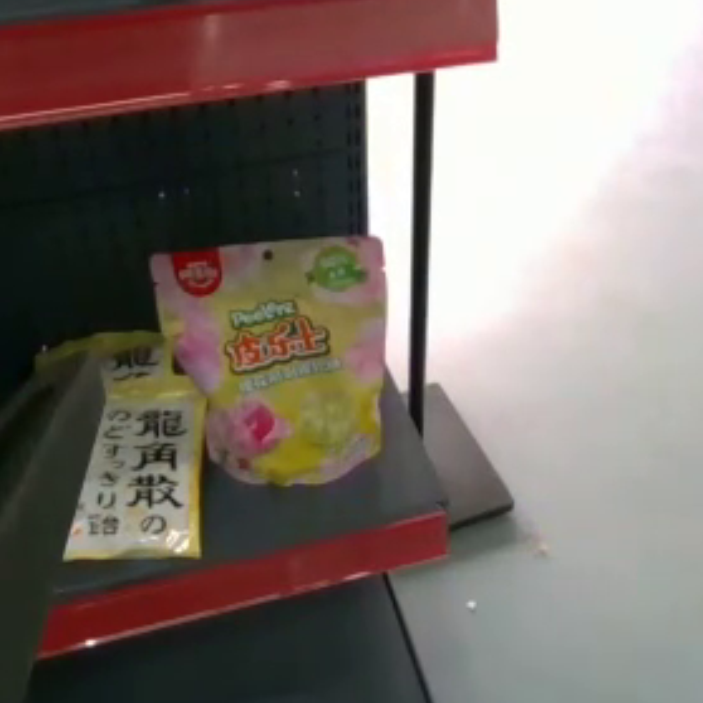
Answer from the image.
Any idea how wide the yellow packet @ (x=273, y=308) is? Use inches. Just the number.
6.0
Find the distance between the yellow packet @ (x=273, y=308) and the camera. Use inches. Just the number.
24.4
